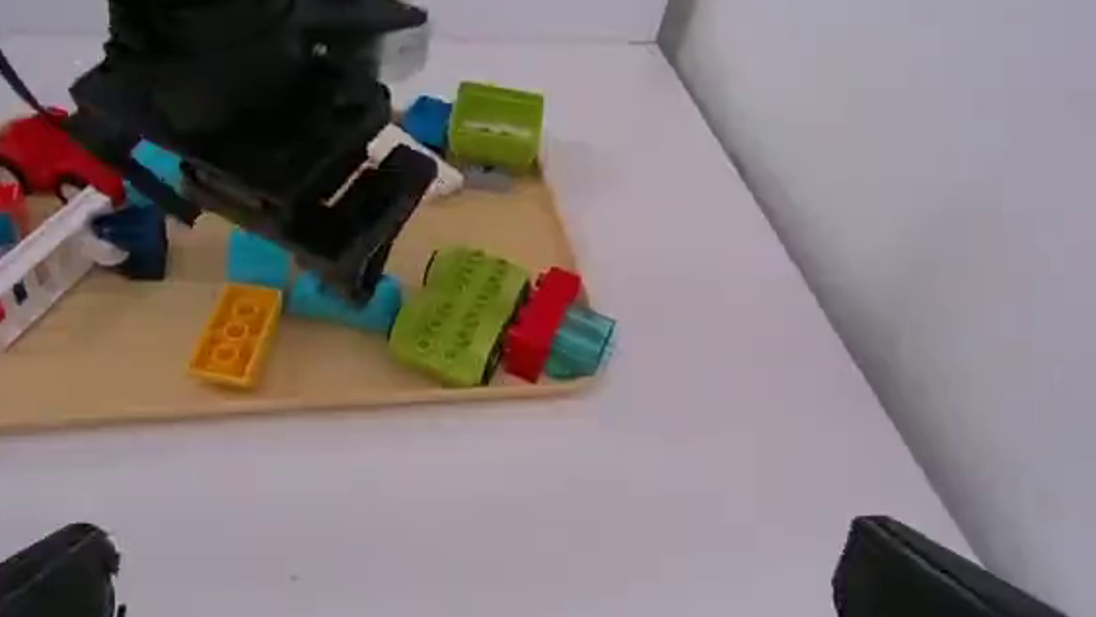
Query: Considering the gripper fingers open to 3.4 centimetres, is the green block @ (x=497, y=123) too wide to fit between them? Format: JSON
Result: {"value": true}
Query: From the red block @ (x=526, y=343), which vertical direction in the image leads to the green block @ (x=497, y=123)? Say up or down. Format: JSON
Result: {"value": "up"}
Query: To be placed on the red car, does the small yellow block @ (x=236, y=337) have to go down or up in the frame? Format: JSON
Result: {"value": "up"}
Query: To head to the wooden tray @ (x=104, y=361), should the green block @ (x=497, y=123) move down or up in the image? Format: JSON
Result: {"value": "down"}
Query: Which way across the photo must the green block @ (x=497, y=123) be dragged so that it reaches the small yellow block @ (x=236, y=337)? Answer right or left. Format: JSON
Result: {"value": "left"}
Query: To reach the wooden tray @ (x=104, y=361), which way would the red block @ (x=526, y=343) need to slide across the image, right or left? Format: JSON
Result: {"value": "left"}
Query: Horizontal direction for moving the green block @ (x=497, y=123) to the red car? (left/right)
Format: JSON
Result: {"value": "left"}
